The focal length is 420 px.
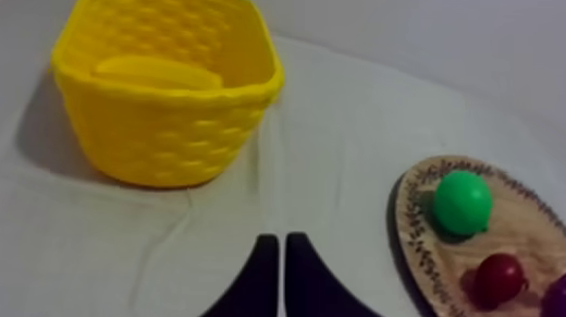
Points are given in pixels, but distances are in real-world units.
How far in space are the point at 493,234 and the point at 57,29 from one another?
63.5 cm

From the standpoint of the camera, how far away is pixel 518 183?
0.543 m

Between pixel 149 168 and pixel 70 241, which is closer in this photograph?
pixel 70 241

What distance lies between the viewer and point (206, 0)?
46.0cm

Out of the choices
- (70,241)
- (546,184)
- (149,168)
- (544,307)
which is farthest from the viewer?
(546,184)

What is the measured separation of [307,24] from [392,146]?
265 mm

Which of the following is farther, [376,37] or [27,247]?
[376,37]

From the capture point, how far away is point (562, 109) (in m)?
0.760

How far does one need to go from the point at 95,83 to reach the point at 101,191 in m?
0.115

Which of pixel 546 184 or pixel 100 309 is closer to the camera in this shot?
pixel 100 309

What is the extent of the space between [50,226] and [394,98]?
0.507m

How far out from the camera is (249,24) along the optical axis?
0.440 meters

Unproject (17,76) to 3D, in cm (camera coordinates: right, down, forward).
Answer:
(-31.0, -9.9, 41.7)

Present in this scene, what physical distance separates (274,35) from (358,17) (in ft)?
0.464

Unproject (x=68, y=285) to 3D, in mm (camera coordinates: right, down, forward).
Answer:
(-156, 92, 267)

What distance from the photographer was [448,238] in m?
0.420

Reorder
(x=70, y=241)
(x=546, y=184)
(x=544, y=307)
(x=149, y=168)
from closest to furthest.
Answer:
(x=70, y=241), (x=149, y=168), (x=544, y=307), (x=546, y=184)

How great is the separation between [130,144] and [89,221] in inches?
2.94

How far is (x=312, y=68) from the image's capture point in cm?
62.6

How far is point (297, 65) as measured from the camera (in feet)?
2.020

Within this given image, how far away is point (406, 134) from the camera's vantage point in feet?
1.833

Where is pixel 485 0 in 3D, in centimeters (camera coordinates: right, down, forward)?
(35.2, -27.6, 63.3)

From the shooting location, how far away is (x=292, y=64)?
0.614 metres
